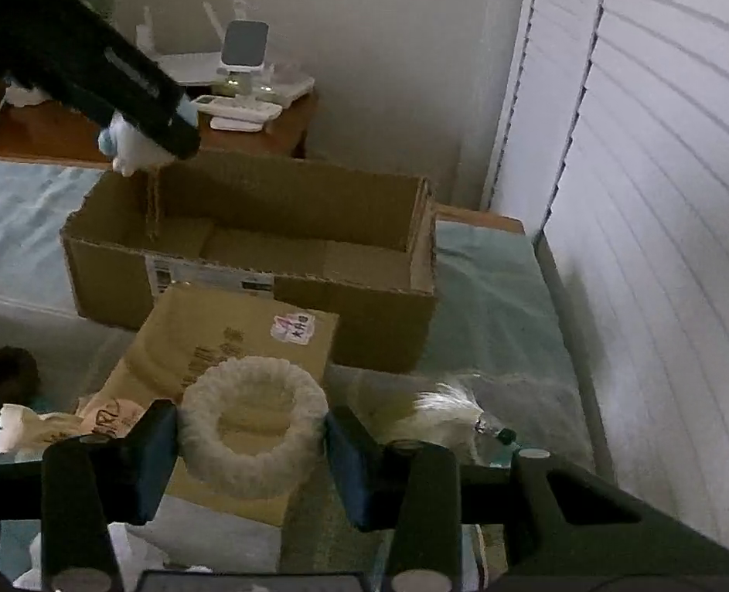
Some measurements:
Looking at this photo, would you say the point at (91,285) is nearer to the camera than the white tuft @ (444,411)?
no
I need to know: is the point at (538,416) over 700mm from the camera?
no
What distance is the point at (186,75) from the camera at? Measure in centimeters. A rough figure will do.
86cm
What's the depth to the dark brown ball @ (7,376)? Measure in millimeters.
288mm
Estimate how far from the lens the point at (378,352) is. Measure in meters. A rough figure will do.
0.34m
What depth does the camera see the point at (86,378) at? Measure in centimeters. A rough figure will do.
31cm
